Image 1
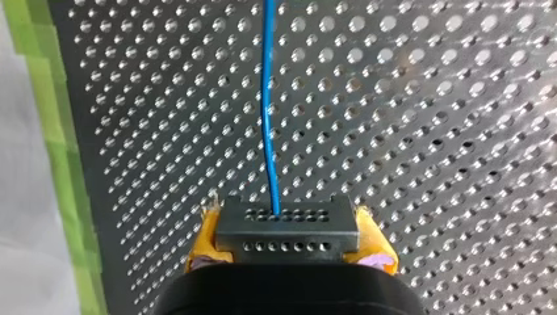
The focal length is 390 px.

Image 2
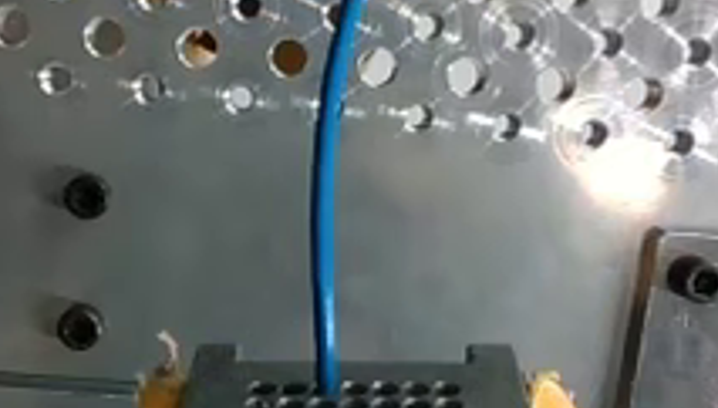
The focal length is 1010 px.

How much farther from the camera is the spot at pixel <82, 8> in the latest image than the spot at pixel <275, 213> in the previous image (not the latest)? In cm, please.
10.3 centimetres
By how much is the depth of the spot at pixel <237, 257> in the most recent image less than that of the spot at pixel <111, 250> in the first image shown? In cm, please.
19.8 centimetres
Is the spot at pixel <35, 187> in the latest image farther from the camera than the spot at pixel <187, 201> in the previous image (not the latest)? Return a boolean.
False
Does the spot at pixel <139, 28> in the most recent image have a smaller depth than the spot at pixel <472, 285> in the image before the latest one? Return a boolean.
True
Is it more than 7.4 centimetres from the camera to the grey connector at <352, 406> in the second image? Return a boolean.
True
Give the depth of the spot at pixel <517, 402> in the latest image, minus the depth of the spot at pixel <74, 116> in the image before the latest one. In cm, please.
-25.0 centimetres
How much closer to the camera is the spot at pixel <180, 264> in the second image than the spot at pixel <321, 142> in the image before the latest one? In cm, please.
7.5 centimetres
